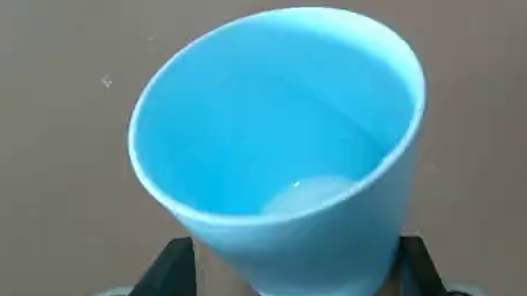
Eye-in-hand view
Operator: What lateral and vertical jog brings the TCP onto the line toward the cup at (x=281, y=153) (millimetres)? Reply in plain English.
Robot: Slide 7 mm left and 31 mm up.
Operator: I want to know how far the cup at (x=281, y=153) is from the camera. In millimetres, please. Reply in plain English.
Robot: About 164 mm from the camera.
